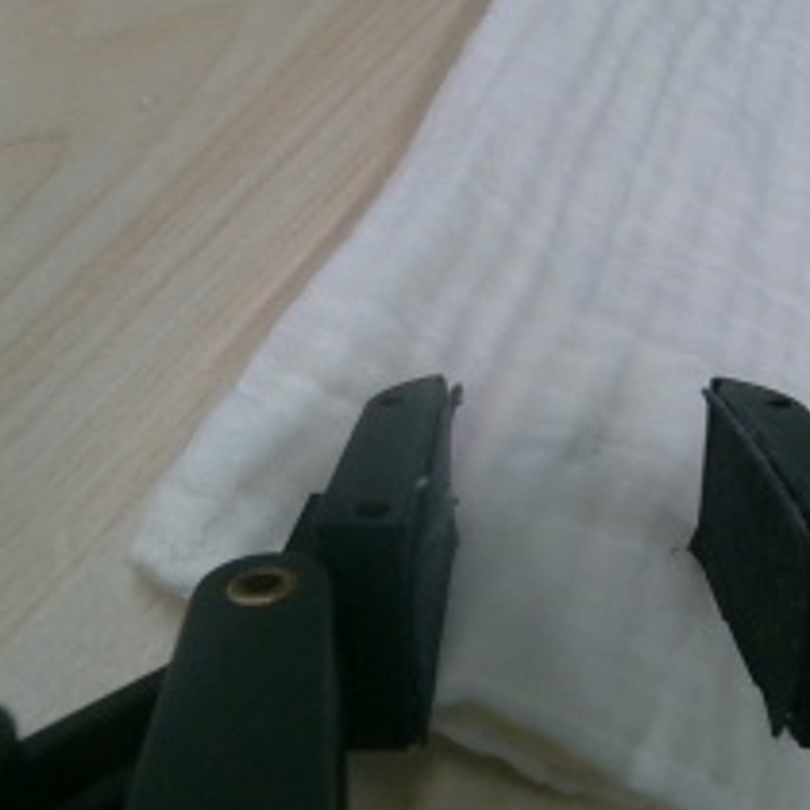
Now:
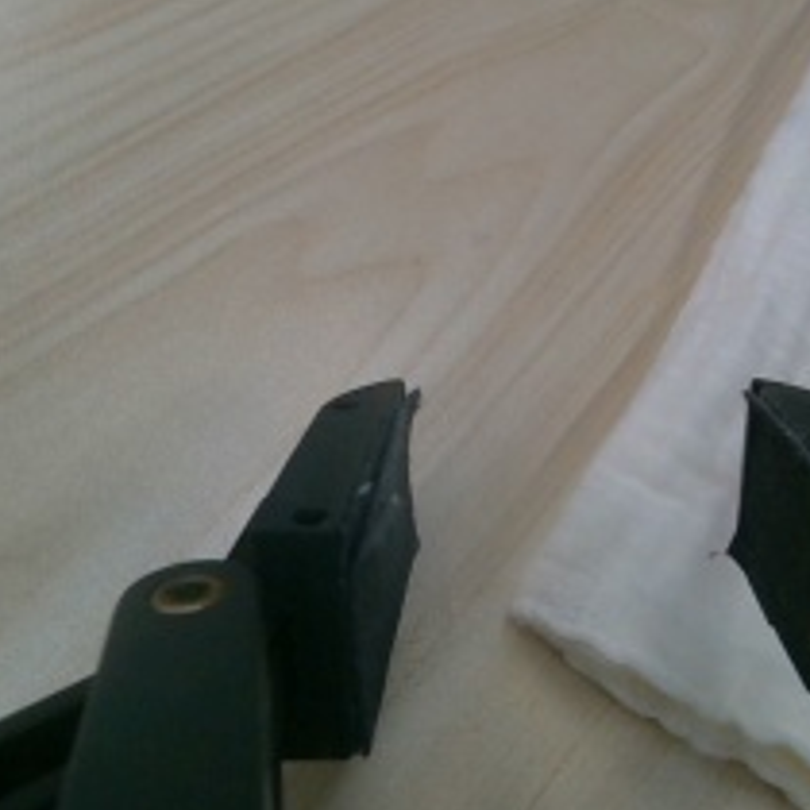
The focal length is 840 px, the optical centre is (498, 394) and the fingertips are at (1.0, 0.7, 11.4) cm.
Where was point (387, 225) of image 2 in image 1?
[19, 94]
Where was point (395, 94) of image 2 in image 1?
out of view
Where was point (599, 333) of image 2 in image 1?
[299, 199]
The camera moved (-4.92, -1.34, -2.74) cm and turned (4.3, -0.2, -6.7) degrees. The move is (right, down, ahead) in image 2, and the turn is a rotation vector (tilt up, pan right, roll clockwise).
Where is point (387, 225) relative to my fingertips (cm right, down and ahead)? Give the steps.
In image 1: (19, 94)
Lens distortion: small
Without the rotation = (19, 94) rotated by (-4.3, 0.2, 6.7) degrees = (69, 112)
Shift in x = 69 - 387 = -318 px
Pixels from centre = 69 - 498 = -429 px
Depth = (focal length * move right - pixels from centre * move ahead) / shift = (840 * (-4.92) - (-429) * (-2.74)) / (-318) = (-4132.8 - 1175.46) / (-318) = -5308.26 / (-318) = 16.7 cm
Right of the camera = (x - centre x) * depth / focal length = (387 - 498) * 16.7 / 840 = -2.2 cm
Down from the camera = (y - centre y) * depth / focal length = (225 - 394) * 16.7 / 840 = -3.4 cm
Offset = (right, down, depth) - fingertips = (-2.2, -3.4, 16.7) - (1.0, 0.7, 11.4) = (-3.2, -4.1, 5.3) cm
Between the fingers? no
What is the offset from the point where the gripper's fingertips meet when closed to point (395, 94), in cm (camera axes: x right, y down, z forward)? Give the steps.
In image 1: out of view, so can't triangulate
Depth: about 18.2 cm
Right of the camera = (x - centre x) * depth / focal length = (395 - 498) * 18.2 / 840 = -2.2 cm
Down from the camera = (y - centre y) * depth / focal length = (94 - 394) * 18.2 / 840 = -6.5 cm
Offset = (right, down, depth) - fingertips = (-2.2, -6.5, 18.2) - (1.0, 0.7, 11.4) = (-3.2, -7.2, 6.8) cm
Between the fingers? no
